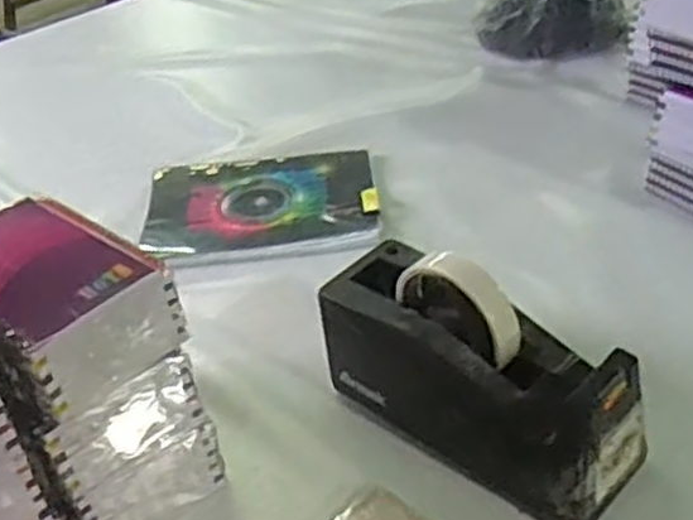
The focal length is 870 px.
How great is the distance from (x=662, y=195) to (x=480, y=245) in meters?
0.16

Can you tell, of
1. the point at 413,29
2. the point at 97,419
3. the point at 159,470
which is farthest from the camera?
the point at 413,29

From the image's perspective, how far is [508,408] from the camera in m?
0.50

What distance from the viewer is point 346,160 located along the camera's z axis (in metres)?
0.84

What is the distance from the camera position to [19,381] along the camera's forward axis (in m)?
0.44

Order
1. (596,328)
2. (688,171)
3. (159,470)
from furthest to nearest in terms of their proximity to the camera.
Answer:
1. (688,171)
2. (596,328)
3. (159,470)

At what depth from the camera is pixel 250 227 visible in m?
0.78

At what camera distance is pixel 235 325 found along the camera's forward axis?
69.0 cm

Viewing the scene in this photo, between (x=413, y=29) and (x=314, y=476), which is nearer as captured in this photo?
(x=314, y=476)

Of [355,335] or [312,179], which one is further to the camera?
[312,179]

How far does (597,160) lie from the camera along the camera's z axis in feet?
2.69

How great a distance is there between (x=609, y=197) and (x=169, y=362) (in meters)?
0.44

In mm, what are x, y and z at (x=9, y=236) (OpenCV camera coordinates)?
(-195, -14, 500)

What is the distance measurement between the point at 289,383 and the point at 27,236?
0.22 m

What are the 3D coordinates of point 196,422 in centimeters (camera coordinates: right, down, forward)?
(-9.0, 9.7, 52.4)

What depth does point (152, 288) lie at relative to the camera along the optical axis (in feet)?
1.55

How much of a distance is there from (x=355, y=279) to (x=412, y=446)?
11.5cm

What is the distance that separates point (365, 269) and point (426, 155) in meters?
0.32

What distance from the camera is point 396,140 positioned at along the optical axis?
2.957ft

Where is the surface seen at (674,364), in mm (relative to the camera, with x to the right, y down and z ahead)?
(220, 70, 588)

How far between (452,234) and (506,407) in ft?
0.89

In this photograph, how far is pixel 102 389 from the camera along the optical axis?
47.0cm

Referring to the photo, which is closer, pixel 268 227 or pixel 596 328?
pixel 596 328
